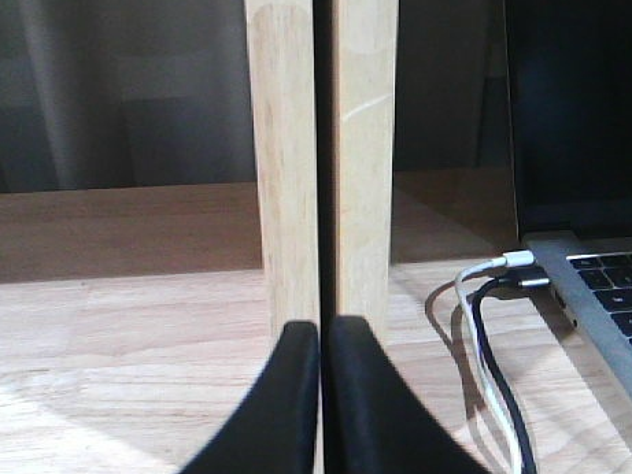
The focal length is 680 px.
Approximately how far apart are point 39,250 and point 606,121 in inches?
14.76

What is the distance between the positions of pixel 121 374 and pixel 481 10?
40.9 cm

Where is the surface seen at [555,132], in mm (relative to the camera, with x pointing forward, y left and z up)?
(422, -151, 66)

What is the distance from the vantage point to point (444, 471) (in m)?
0.07

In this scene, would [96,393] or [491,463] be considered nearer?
[491,463]

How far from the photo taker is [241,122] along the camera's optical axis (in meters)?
0.61

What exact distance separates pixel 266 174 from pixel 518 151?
0.28 meters

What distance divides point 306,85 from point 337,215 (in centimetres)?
3.9

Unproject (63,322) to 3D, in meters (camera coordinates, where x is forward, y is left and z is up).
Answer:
(0.384, 0.140, -0.047)

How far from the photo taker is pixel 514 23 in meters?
0.41

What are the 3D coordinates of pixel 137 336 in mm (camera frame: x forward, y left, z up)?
(372, 96, -54)

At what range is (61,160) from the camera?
0.60 meters

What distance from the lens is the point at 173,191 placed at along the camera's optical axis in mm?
516

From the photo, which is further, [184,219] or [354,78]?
[184,219]

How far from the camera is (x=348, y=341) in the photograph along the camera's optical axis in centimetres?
10.6

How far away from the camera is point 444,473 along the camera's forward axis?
0.07 meters

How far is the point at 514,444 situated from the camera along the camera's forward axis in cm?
29.7

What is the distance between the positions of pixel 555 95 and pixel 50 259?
1.108 feet

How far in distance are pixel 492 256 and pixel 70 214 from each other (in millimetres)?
297

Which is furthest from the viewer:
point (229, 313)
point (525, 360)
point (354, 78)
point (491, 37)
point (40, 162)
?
point (40, 162)

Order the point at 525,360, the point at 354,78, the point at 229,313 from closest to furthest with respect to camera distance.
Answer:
the point at 354,78, the point at 525,360, the point at 229,313

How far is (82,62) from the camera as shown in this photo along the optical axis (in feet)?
1.86

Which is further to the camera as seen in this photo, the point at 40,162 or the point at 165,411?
the point at 40,162
